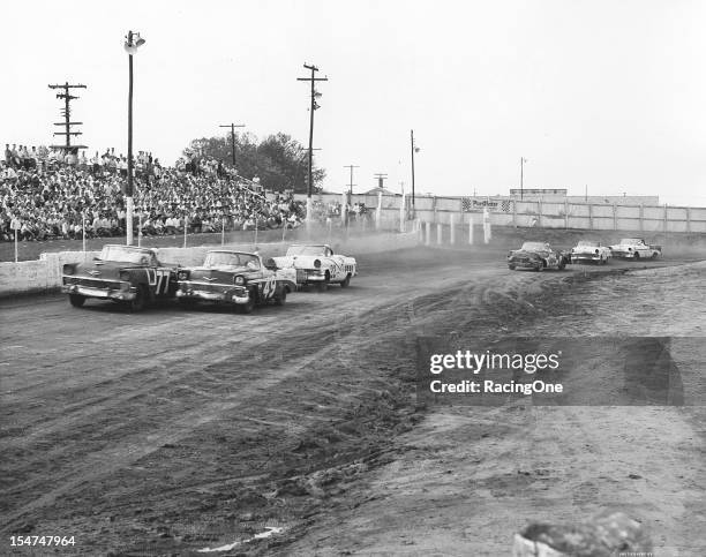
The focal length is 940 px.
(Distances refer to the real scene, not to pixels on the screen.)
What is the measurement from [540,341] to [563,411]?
6.27 m

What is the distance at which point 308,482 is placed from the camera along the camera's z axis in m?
7.45

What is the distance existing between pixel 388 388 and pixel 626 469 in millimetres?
4760

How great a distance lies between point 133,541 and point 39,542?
569 millimetres

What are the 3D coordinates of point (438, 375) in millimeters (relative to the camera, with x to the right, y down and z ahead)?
(1199, 1352, 13180)

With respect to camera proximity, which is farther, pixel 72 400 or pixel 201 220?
pixel 201 220

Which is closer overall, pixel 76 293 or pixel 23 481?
pixel 23 481

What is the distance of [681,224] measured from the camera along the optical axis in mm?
78188

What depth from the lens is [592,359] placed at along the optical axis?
544 inches

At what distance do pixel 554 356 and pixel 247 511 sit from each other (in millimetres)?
8611

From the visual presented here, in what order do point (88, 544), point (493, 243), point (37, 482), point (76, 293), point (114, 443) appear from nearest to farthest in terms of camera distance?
point (88, 544) < point (37, 482) < point (114, 443) < point (76, 293) < point (493, 243)

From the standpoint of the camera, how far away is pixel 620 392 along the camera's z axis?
11.0m

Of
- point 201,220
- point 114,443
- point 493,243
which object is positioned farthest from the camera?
point 493,243

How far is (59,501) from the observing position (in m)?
6.76

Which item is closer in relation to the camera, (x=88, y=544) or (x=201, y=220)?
(x=88, y=544)

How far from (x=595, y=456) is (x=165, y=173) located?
3741 centimetres

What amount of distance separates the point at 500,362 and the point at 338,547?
8344 mm

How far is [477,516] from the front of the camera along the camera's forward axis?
244 inches

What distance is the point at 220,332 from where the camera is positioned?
663 inches

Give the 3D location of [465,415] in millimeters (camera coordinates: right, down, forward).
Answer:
(1188, 1450, 9984)

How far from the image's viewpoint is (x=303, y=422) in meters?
9.72

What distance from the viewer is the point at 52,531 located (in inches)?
240

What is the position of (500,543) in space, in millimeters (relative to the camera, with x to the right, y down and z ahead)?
(873, 1575, 5609)
